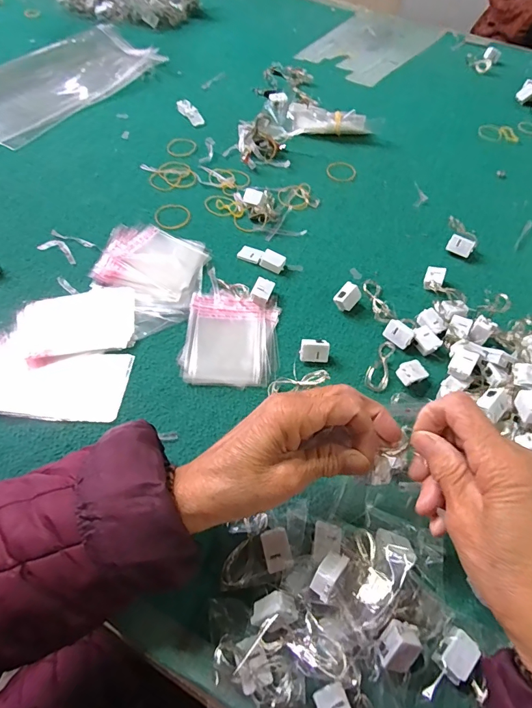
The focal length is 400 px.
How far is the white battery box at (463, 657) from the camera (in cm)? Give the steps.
Opposite edges: (470, 637), (447, 677)
Actual size ~ 3.0 cm
Size in the image = sqrt((470 - 447)**2 + (677 - 637)**2) = 46 px
Depth = focal length * actual size / size in the image = 400 * 3.0 / 46 = 26.1 cm
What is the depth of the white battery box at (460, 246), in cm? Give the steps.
Opposite edges: (447, 241), (473, 251)
Actual size ~ 3.3 cm
Size in the image = sqrt((473 - 447)**2 + (251 - 241)**2) = 28 px
Depth = focal length * actual size / size in the image = 400 * 3.3 / 28 = 47.1 cm
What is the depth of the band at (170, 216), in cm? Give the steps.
Opposite edges: (154, 217), (191, 217)
Actual size ~ 4.7 cm
Size in the image = 191 - 154 = 37 px
Depth = focal length * actual size / size in the image = 400 * 4.7 / 37 = 50.8 cm
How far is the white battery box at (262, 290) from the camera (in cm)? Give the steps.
Opposite edges: (267, 279), (257, 301)
Actual size ~ 2.6 cm
Size in the image = sqrt((267 - 257)**2 + (301 - 279)**2) = 24 px
Depth = focal length * actual size / size in the image = 400 * 2.6 / 24 = 43.3 cm
